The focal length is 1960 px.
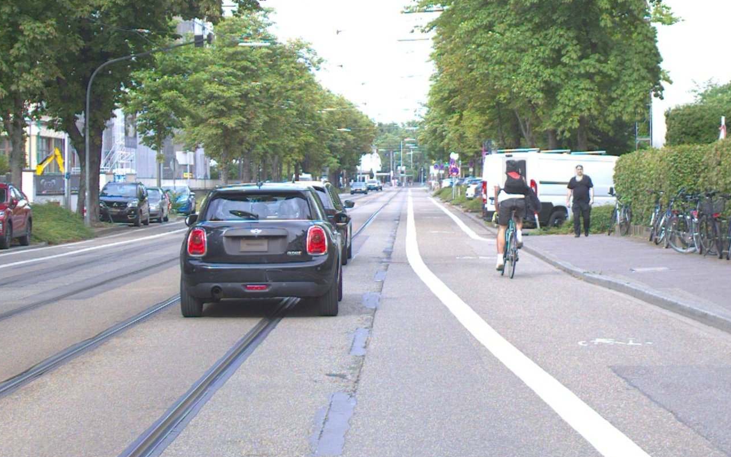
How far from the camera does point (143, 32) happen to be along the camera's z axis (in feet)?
212

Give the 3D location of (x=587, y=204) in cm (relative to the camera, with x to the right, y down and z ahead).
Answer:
(540, -59, 4790)

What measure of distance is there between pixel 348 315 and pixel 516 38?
4349 cm

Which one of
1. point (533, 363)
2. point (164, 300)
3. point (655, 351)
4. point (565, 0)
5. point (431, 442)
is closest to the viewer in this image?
point (431, 442)

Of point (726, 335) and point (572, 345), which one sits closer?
point (572, 345)

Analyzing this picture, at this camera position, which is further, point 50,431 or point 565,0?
point 565,0

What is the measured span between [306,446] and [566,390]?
3.44m

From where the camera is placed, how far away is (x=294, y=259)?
792 inches

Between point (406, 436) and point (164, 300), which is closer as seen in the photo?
point (406, 436)

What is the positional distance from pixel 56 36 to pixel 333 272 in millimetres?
33871

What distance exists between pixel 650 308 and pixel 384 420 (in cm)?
1040

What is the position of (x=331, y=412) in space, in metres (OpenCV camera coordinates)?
(-0.22, 1.17, 12.62)

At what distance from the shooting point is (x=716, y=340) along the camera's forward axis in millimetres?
18283

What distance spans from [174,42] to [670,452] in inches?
2490

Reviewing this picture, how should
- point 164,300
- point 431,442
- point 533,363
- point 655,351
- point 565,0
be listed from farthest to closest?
point 565,0
point 164,300
point 655,351
point 533,363
point 431,442

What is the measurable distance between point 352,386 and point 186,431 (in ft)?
9.26

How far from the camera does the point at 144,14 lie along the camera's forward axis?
63.9 metres

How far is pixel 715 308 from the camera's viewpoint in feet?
67.4

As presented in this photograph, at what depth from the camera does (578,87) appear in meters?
62.8

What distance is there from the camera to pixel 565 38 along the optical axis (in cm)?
6340

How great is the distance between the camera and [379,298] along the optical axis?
79.2 ft

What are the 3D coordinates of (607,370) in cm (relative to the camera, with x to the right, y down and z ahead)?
(187, 110, 1528)

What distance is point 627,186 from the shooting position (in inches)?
2149
